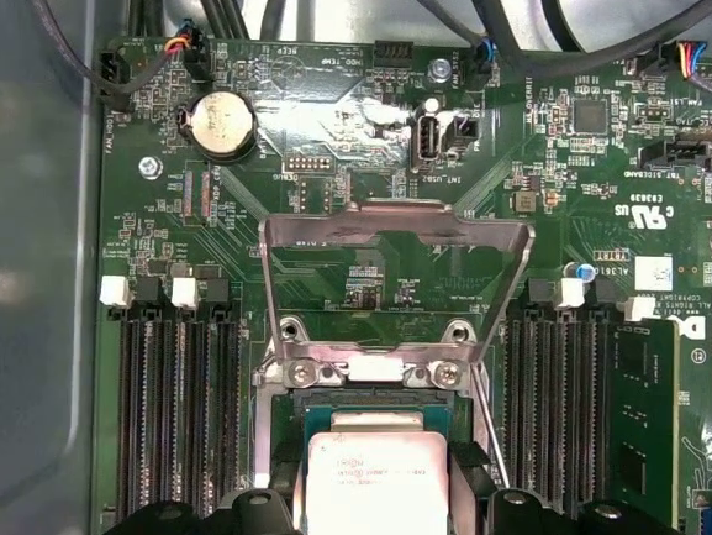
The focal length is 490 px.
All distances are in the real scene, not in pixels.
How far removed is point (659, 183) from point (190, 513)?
17.4 centimetres

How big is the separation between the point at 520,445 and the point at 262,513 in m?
0.097

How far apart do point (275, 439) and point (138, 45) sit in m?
0.138

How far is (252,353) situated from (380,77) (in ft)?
0.333

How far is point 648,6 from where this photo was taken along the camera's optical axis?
184 mm

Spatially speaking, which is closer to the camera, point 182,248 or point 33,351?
point 33,351

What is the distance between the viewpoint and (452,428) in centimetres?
15.8

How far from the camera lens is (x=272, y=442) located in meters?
0.157

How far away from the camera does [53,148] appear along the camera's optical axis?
137 mm

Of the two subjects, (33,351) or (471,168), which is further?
(471,168)

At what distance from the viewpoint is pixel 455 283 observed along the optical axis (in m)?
0.163

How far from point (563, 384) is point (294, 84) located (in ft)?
0.439

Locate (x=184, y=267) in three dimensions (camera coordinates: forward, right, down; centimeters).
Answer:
(15.9, -5.6, 0.0)

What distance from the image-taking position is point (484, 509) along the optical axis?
0.110 meters

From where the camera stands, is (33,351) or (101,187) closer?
(33,351)

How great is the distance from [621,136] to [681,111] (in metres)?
0.023

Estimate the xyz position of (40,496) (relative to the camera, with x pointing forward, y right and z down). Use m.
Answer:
(0.132, -0.088, 0.063)

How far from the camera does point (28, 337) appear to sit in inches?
5.02

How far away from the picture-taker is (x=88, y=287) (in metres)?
0.154

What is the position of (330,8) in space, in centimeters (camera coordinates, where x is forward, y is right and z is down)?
(17.9, -1.0, -9.5)

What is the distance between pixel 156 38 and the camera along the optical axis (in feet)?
0.531
